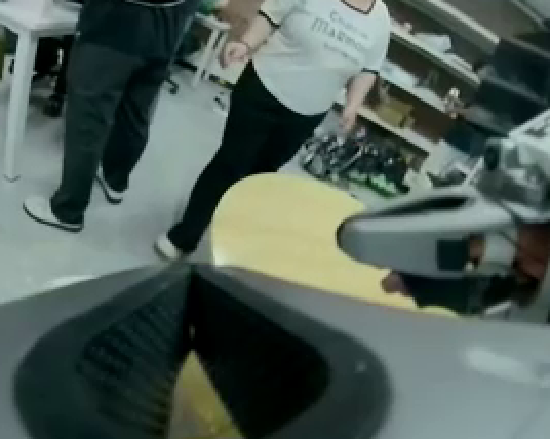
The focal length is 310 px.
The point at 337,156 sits 277 centimetres from the camera.
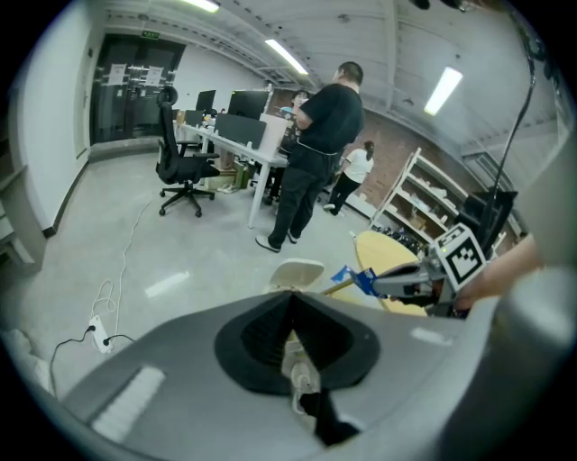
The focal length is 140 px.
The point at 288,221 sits 111 centimetres from the camera.
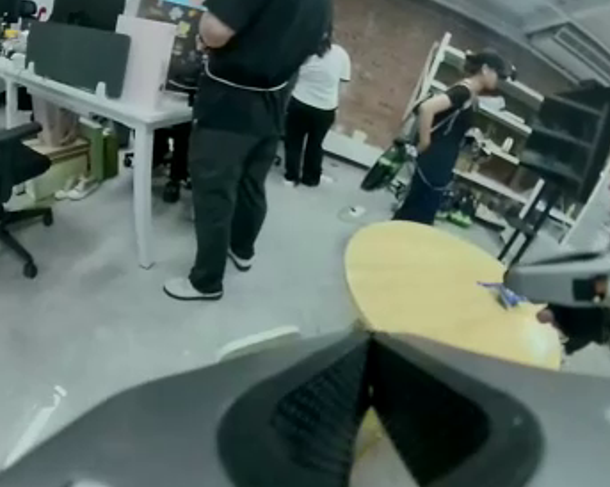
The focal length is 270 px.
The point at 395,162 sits 154 centimetres from the camera.
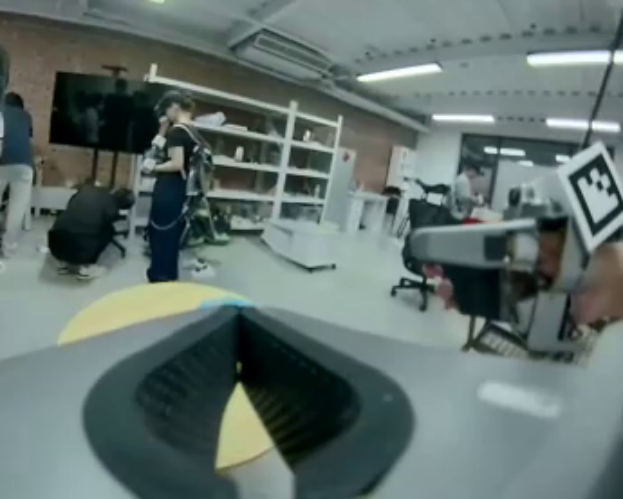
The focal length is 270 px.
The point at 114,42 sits 211 centimetres from the camera.
